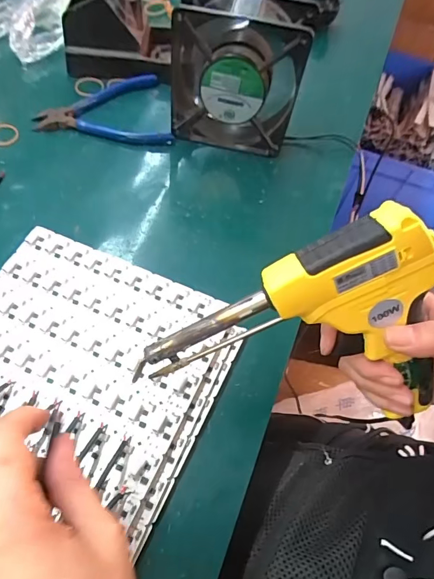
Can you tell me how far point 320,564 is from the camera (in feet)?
0.831

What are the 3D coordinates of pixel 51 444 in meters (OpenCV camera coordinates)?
(-0.081, 0.077, 0.174)

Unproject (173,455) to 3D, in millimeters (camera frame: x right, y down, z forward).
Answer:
(-32, 123, 266)

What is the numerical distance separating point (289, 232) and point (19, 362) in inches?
11.05

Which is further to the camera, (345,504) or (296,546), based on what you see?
(345,504)

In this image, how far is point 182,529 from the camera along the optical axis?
245 mm

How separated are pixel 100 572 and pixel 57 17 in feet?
2.218

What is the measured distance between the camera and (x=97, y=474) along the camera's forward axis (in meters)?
0.243

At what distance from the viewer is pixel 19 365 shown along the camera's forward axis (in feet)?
0.932

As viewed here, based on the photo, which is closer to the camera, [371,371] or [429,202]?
[371,371]

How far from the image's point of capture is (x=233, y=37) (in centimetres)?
41.8

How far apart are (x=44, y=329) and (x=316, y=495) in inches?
10.24

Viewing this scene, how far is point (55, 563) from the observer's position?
0.115 metres

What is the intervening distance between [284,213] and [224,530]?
30.8 centimetres

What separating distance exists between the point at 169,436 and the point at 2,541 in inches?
6.43

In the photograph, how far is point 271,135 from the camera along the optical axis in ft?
1.530

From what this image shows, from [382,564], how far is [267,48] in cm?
42.9

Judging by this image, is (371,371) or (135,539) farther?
(371,371)

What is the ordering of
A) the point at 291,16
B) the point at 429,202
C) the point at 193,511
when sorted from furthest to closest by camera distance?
the point at 429,202, the point at 291,16, the point at 193,511

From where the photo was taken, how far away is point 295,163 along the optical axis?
487 millimetres

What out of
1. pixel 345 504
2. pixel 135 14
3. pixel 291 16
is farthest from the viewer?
pixel 135 14

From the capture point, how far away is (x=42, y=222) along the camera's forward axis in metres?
0.394

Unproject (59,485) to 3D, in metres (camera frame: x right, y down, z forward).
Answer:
(-0.072, 0.090, 0.158)
